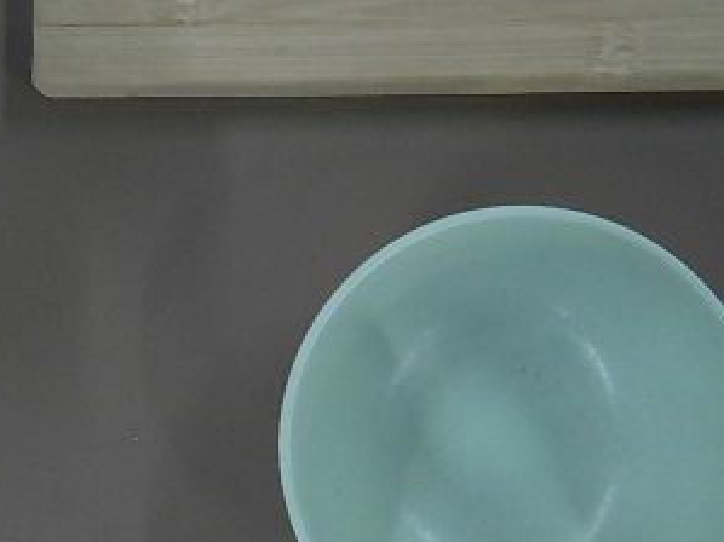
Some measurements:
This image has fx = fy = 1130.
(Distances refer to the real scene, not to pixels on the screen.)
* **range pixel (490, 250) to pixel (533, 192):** 51 mm
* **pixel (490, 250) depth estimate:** 342 mm
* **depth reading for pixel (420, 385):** 376 mm
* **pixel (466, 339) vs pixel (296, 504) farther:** pixel (466, 339)
